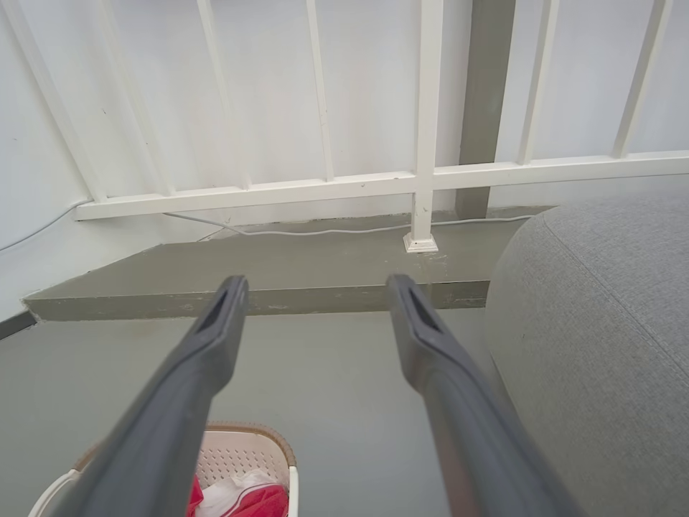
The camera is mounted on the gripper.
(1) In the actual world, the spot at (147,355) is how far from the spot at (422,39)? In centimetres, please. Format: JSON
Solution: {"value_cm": 80.7}
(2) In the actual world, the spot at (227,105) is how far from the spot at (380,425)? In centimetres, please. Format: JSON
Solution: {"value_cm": 64.1}
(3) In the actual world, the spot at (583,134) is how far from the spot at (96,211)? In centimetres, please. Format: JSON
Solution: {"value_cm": 112.1}
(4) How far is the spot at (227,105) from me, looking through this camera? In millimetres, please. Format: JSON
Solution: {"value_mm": 676}
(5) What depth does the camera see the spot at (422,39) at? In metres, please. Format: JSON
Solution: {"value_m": 0.618}
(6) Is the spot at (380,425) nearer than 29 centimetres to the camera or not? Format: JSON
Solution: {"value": false}
